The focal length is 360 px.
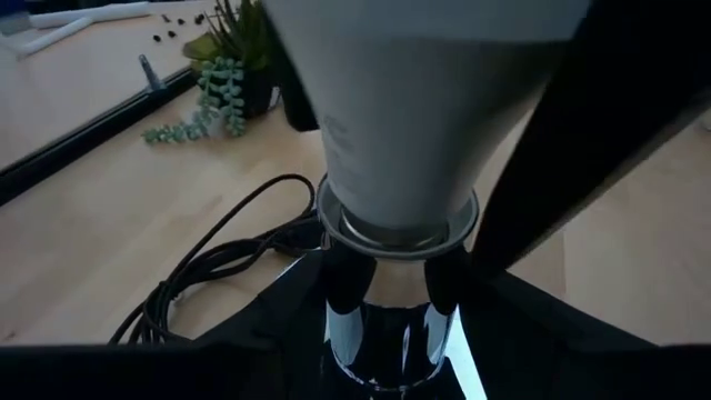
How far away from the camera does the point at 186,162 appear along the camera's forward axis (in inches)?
14.18

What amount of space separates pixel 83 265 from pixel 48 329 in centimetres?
5.3

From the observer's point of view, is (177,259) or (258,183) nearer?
(177,259)

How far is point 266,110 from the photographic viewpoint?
1.355 ft

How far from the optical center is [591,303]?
20.0cm

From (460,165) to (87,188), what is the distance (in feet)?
1.295

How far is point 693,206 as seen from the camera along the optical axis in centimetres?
24.6

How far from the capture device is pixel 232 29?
0.355 meters

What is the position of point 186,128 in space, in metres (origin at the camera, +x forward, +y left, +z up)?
(0.392, 0.188, 0.082)

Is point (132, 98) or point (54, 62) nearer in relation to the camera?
point (132, 98)

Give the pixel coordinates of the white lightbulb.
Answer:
[411,101]

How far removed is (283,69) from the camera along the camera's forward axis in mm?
87

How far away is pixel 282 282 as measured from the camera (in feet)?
0.267

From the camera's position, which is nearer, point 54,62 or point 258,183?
point 258,183

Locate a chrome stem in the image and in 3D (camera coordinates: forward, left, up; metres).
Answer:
(378,335), at (0.097, -0.005, -0.035)

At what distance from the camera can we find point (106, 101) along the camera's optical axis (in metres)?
0.495

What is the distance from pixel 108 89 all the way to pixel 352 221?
61.1cm

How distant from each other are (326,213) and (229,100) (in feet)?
1.065

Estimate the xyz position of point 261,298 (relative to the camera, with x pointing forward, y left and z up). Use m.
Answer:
(0.074, 0.020, -0.020)
